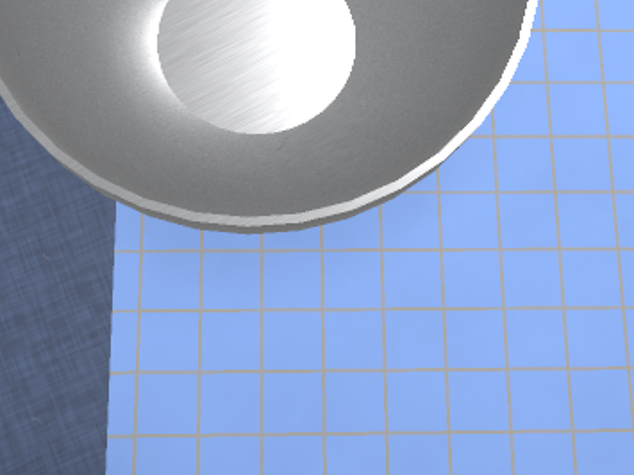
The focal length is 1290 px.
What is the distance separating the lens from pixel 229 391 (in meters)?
0.484

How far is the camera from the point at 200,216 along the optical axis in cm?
41.0

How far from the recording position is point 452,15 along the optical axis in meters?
0.491

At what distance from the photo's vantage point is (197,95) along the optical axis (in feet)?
1.665

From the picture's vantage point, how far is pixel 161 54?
1.677 feet

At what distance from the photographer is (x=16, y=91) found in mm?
440

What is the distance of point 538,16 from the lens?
1.722 feet

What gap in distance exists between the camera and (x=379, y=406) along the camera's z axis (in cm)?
48.4
